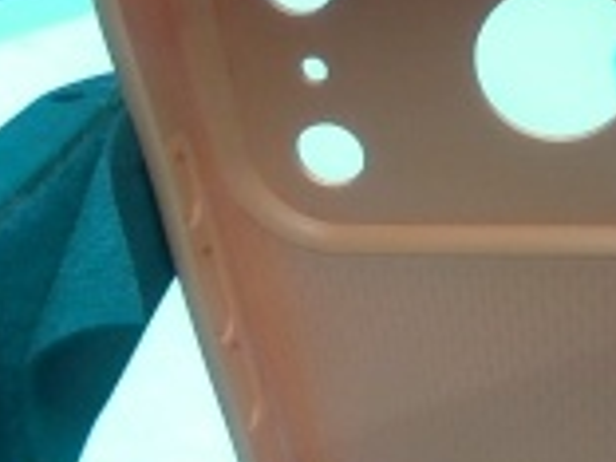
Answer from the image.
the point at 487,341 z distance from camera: 3.6 in
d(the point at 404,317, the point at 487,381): 0.5 in
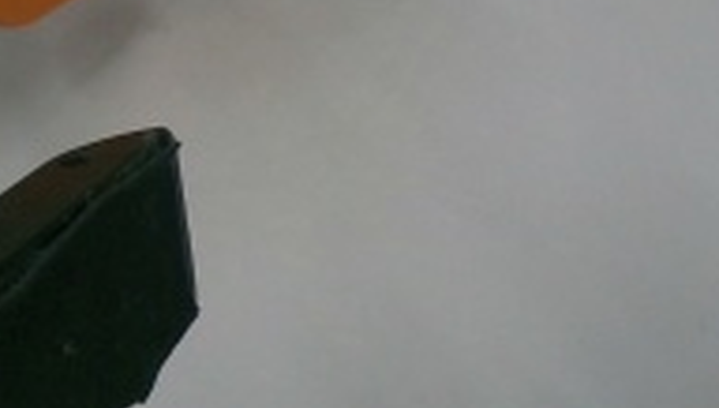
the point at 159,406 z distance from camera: 6.9 in
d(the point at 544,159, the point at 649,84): 1.5 in
